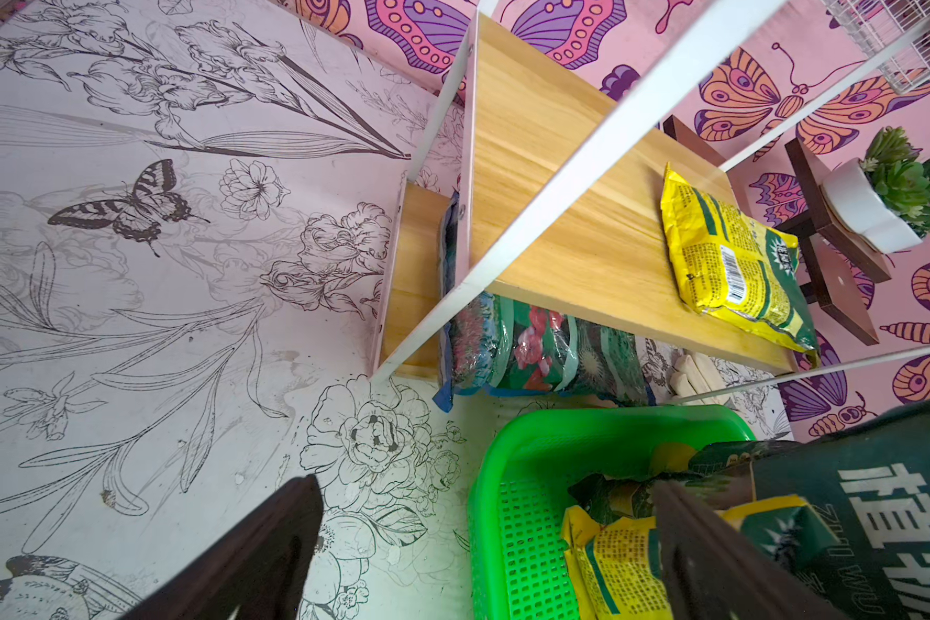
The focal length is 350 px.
How far to the left or right of where the gripper is pointing is the glossy flower-printed bag at [533, 351] in centimeters?
Something like 3.9 centimetres right.
tcp to the glossy flower-printed bag at [533, 351] along the approach axis, how far
Measure in centimeters.
About 18.0 centimetres along the axis.
